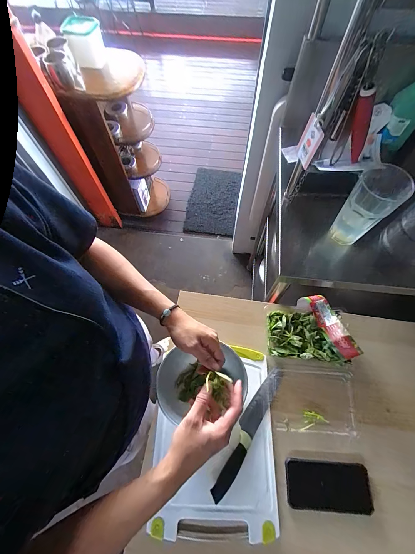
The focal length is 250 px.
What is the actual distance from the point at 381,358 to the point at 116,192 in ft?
4.96

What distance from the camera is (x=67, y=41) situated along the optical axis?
105.9 centimetres

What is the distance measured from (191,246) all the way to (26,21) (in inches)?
47.44

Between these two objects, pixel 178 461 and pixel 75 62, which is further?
pixel 75 62

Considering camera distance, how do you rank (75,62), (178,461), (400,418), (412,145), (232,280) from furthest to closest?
1. (232,280)
2. (75,62)
3. (412,145)
4. (400,418)
5. (178,461)

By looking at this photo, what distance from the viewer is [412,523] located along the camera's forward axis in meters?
0.48

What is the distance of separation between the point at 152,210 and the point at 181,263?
0.52 metres

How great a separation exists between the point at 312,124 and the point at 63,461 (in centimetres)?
62.9

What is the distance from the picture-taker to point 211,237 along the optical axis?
168.5 cm

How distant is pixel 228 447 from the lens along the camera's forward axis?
0.53 metres

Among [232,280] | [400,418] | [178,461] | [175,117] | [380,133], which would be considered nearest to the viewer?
[178,461]

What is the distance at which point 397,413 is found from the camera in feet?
1.86

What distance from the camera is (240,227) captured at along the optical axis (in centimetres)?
132.0

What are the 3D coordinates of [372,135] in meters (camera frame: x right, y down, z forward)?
(0.415, -0.356, 0.626)

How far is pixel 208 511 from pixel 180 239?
137.8 cm

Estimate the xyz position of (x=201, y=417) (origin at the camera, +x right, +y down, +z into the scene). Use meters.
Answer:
(-0.008, 0.198, 0.350)

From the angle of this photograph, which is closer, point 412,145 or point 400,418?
point 400,418

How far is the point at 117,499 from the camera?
0.31 metres

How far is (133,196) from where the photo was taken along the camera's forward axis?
5.133 feet

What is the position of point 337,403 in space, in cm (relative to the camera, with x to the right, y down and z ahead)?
(29.4, 28.7, 56.2)

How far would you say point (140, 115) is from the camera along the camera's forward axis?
1380 mm

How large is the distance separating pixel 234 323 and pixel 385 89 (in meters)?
0.68

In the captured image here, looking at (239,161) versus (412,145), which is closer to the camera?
(412,145)
